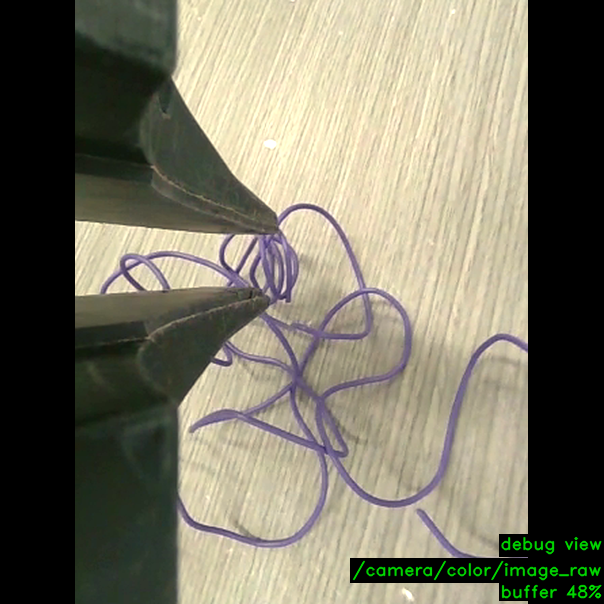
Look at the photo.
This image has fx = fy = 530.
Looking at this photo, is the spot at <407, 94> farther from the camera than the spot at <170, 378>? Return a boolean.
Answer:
True
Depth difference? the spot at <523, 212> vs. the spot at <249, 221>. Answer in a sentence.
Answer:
Along the viewing axis, the spot at <523, 212> lies beyond the spot at <249, 221> by 61 mm.
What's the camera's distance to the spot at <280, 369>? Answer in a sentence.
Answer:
From the lens, the spot at <280, 369> is about 195 mm away.
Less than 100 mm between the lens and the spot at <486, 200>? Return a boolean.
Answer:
False
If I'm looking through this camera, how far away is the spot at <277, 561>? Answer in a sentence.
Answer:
The camera depth at the spot at <277, 561> is 177 mm.
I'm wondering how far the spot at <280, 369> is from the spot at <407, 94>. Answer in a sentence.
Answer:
A straight line from the spot at <407, 94> to the spot at <280, 369> would be 121 mm long.
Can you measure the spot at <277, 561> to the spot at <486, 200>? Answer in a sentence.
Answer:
Between the spot at <277, 561> and the spot at <486, 200>, the distance is 142 mm.
